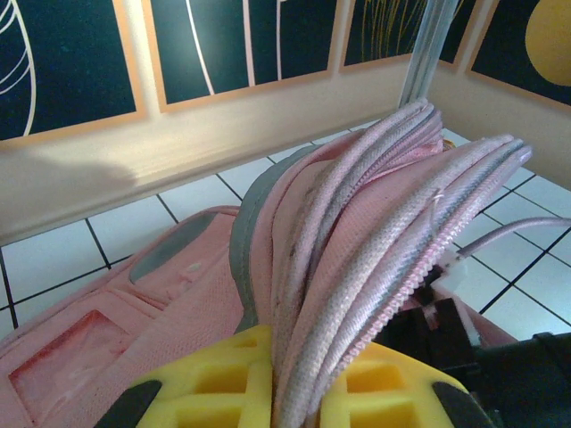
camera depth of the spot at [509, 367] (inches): 6.3
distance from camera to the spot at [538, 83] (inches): 25.2
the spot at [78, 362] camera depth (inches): 12.5
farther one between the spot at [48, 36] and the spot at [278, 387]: spot at [48, 36]
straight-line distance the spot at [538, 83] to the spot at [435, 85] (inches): 8.0
